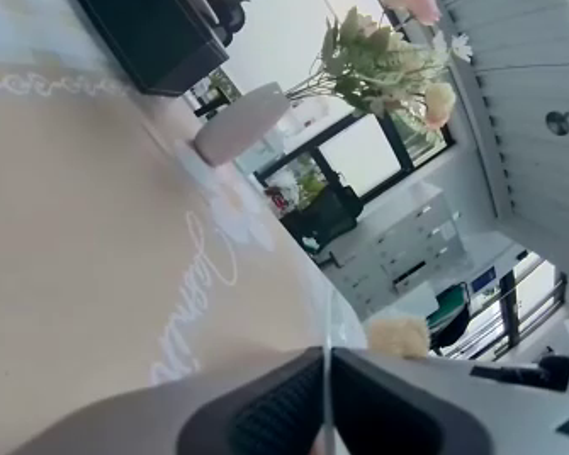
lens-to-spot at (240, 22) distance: 141 centimeters
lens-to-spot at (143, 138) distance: 20 centimeters
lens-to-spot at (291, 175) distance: 255 centimeters
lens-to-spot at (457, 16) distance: 161 centimeters
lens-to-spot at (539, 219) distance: 198 centimeters
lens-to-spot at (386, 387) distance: 7 centimeters
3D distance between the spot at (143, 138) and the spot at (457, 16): 289 centimeters
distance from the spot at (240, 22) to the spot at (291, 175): 145 centimeters
